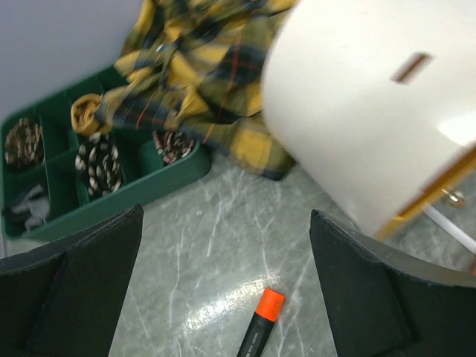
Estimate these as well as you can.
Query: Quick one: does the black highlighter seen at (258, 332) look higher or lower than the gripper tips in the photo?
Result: In the photo, the black highlighter seen at (258, 332) appears lower than the gripper tips.
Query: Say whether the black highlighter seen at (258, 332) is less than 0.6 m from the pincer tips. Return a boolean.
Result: True
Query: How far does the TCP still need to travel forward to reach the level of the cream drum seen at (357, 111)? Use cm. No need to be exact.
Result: Approx. 9 cm.
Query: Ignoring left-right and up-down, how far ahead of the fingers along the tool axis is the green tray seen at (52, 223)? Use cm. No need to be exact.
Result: It's 12 cm.
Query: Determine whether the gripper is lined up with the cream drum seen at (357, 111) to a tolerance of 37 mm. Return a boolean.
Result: False
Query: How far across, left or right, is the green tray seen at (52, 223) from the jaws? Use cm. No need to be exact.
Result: Approximately 24 cm left.
